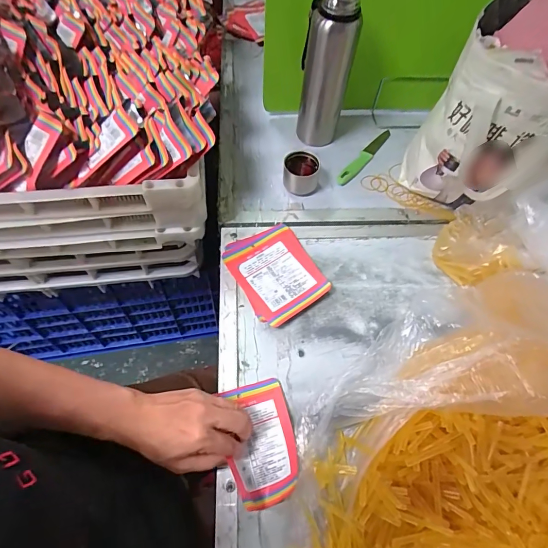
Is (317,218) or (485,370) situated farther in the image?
(317,218)

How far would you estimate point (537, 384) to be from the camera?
40.3cm

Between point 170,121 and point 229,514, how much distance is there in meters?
0.497

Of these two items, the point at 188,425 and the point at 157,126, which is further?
the point at 157,126

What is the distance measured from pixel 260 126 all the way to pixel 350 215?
0.856ft

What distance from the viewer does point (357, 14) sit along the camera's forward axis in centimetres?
53.1

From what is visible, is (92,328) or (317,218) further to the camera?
(92,328)

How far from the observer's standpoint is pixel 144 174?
1.707ft

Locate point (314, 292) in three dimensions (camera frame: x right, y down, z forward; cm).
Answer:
(6.0, 2.8, 55.4)

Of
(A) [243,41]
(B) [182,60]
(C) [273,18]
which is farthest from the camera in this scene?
(A) [243,41]

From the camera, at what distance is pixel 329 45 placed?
56.5 cm

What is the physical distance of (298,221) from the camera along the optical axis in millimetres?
637

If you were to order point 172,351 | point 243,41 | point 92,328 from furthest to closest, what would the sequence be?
point 172,351, point 92,328, point 243,41

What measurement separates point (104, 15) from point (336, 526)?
807mm

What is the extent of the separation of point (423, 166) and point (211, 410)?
49.8cm

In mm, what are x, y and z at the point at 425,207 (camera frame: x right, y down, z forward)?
(265, -116, 659)

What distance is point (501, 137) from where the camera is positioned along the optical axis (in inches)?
19.25

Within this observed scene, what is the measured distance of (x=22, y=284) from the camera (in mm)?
717

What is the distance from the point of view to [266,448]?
46.0cm

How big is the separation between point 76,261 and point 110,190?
23.8 centimetres

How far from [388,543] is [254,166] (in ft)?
1.918

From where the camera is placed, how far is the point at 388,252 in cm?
61.5

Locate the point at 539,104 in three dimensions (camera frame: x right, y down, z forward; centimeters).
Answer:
(31.1, -19.9, 44.1)
